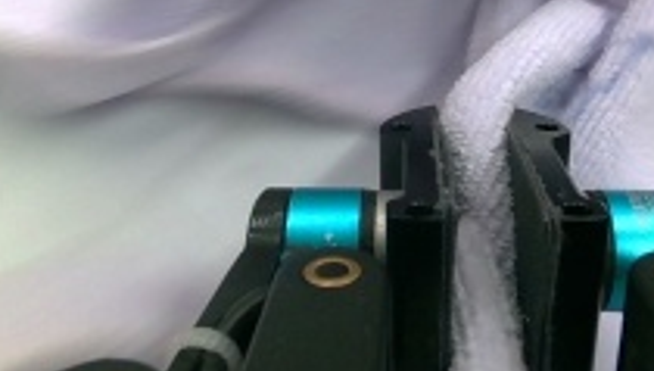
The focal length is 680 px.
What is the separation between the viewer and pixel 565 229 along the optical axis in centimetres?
7.2

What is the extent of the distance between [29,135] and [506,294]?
0.324 ft

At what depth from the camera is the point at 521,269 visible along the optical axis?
0.283 feet

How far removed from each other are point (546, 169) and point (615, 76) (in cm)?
3.2

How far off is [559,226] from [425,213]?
0.58 inches

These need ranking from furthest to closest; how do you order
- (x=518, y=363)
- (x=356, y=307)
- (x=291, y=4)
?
(x=291, y=4)
(x=518, y=363)
(x=356, y=307)

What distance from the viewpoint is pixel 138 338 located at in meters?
0.127

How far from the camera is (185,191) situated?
13.8 cm

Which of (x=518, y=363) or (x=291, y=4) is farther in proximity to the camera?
(x=291, y=4)

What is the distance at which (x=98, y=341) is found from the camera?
0.126m

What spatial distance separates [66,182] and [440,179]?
84 mm

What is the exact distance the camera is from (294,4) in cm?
12.0

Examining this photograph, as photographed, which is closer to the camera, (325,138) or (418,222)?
(418,222)

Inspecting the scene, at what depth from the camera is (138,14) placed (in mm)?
108

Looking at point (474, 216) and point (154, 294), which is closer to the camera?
point (474, 216)

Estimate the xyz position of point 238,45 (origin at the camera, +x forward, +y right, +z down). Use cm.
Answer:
(11.6, -1.5, -2.4)

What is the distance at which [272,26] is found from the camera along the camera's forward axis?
11.9 cm

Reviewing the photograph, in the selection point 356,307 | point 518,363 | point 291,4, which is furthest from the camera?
point 291,4

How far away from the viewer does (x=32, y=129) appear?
14.0cm

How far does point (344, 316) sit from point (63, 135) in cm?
9.5

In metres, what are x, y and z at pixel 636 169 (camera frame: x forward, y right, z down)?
(0.100, 0.048, -0.002)

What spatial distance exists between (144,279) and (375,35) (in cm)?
6.3

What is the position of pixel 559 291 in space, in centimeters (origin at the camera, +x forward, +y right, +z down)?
(7.5, 2.6, 1.2)
